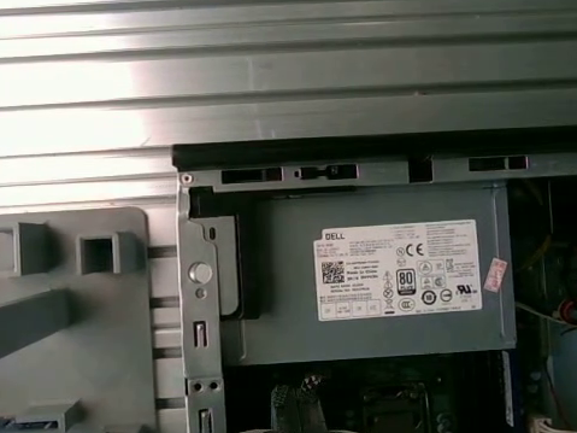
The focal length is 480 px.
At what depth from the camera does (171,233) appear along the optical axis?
0.375m

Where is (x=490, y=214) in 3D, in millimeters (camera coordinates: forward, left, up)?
(229, -95, 1)

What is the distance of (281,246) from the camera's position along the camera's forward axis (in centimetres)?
22.1

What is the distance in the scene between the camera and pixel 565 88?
399 mm

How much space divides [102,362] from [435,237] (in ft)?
0.895

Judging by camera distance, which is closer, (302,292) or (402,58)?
(302,292)

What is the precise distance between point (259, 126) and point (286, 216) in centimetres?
17.8

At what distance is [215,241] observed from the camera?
208mm

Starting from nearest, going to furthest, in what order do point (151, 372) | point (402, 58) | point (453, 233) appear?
point (453, 233)
point (151, 372)
point (402, 58)

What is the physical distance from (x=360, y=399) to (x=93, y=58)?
339 mm

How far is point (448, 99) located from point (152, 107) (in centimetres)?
23.9

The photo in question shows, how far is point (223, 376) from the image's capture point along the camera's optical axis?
0.677ft

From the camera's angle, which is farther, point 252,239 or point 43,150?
point 43,150

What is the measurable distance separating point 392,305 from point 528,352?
0.674 feet

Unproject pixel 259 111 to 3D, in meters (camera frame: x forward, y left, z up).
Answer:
(0.383, 0.023, 0.084)

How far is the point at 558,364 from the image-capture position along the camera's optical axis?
37.8cm

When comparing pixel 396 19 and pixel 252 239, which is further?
pixel 396 19

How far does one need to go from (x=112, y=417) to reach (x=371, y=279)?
0.255m

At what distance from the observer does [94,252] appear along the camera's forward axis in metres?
0.344

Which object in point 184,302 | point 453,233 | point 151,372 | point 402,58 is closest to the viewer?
point 184,302

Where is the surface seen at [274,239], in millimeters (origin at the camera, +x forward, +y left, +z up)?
(221, 7, -11)

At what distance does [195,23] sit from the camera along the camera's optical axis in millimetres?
383

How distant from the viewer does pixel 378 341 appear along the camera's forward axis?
0.733 feet
